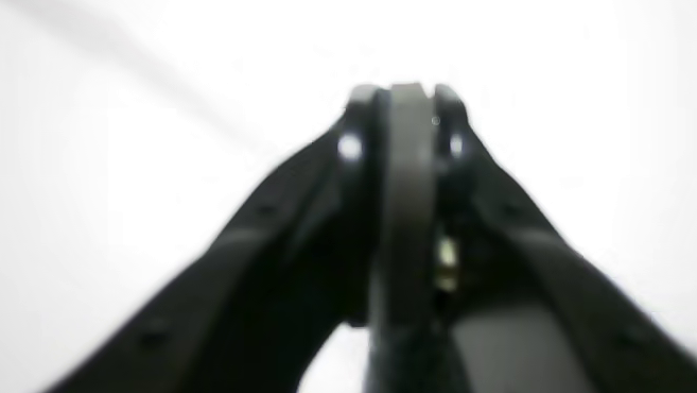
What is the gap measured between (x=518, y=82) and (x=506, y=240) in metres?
0.203

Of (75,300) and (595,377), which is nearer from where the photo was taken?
(595,377)

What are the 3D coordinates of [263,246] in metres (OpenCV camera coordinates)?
(-0.011, 0.007, 0.080)

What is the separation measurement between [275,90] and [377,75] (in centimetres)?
5.4

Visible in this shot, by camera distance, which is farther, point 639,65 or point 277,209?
point 639,65

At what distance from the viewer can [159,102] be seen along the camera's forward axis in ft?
1.039

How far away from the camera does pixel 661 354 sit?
0.060 meters

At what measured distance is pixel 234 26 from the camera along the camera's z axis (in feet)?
1.076

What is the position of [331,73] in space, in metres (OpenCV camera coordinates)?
(-0.008, -0.063, 0.295)

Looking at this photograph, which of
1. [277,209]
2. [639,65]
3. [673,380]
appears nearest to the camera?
[673,380]

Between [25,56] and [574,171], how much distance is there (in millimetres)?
325

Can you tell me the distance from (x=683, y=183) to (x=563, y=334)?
0.199 meters

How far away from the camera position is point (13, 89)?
0.351 meters

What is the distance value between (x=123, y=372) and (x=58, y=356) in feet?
0.771

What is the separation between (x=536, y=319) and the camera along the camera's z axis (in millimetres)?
71

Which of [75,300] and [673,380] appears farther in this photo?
[75,300]

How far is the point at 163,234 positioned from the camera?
0.914 ft

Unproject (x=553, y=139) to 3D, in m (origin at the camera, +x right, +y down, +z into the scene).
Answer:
(0.091, -0.025, 0.248)

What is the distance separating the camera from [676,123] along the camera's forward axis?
23.7 centimetres

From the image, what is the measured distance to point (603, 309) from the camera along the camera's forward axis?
0.218ft

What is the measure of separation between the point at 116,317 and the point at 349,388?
0.111 m

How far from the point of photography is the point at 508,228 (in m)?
0.083

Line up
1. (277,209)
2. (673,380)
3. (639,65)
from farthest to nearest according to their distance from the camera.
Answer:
(639,65) → (277,209) → (673,380)
